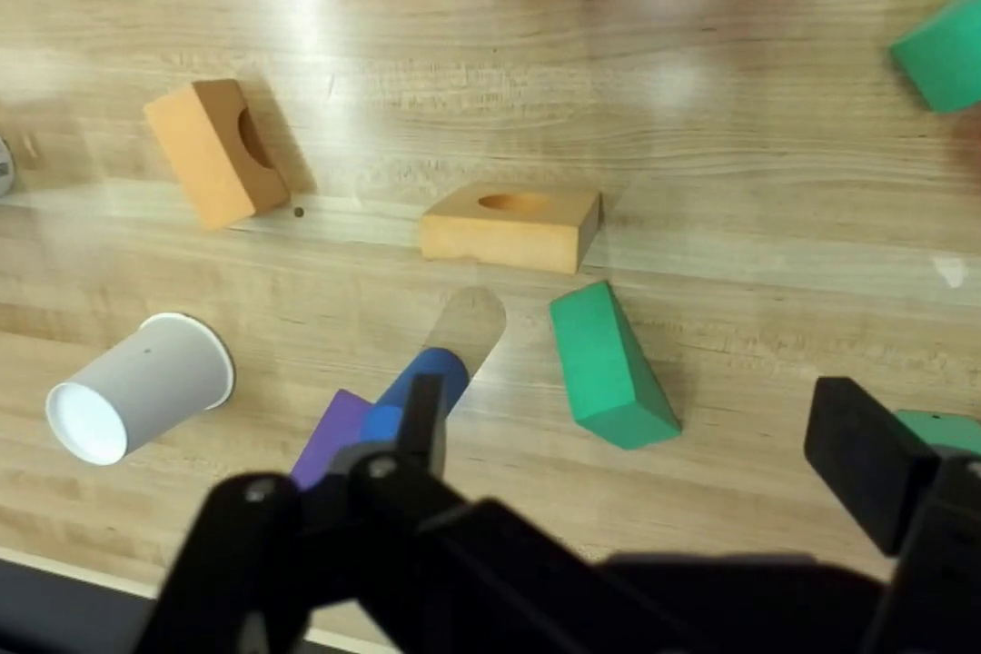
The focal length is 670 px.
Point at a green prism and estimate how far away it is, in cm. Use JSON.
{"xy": [620, 410], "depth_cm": 34.2}
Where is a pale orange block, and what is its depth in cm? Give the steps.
Location: (201, 119)
Opposite edges: (175, 172), (257, 133)
Span in pixels = sqrt((257 - 175)^2 + (172 - 133)^2) = 91 px
True span ≈ 5.2 cm
Depth = focal length * true span / span in pixels = 670 * 5.2 / 91 = 38.3 cm
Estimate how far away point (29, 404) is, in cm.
54.0
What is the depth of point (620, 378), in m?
0.34
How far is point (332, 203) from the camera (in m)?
0.40
